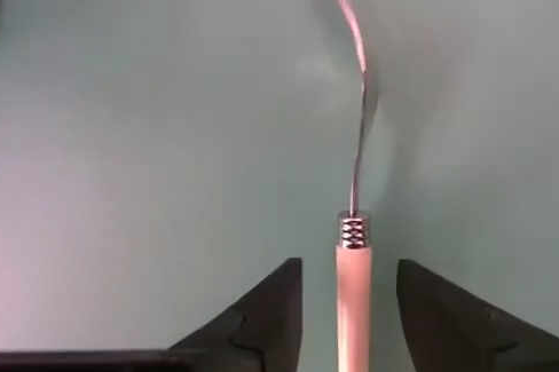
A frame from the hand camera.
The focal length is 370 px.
Query: Figure out the distance from the fingertips to the white-handled fork near x=351, y=299. Measure in cm.
Result: About 1 centimetre.
